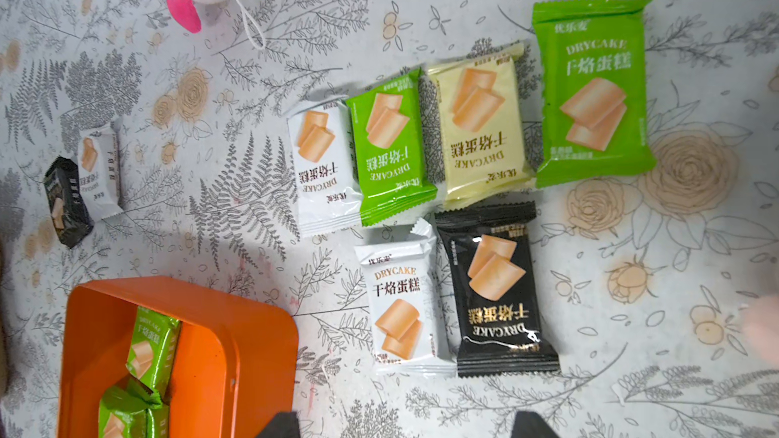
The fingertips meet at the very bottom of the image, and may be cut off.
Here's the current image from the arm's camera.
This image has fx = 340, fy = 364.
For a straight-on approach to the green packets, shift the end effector 237 millimetres left and 175 millimetres down.
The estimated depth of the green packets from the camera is 279 millimetres.
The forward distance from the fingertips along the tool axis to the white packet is 101 millimetres.
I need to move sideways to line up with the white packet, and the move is 3 millimetres left.
